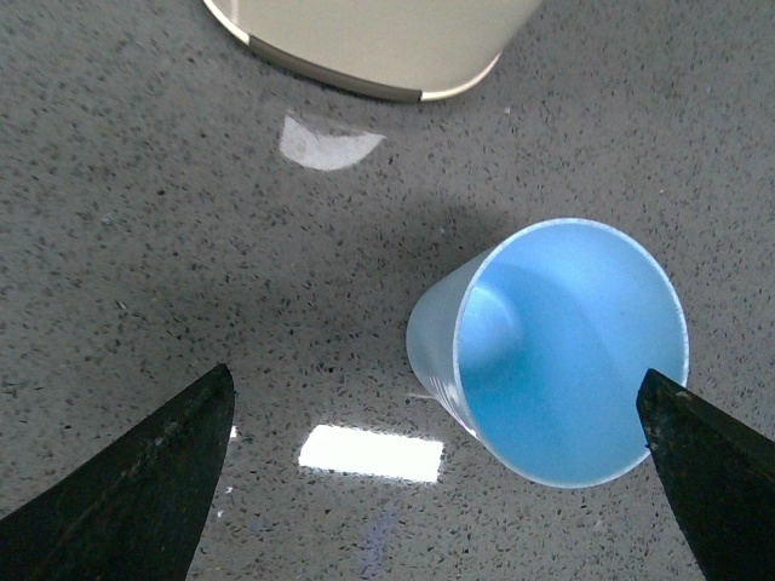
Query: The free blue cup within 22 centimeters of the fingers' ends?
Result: yes
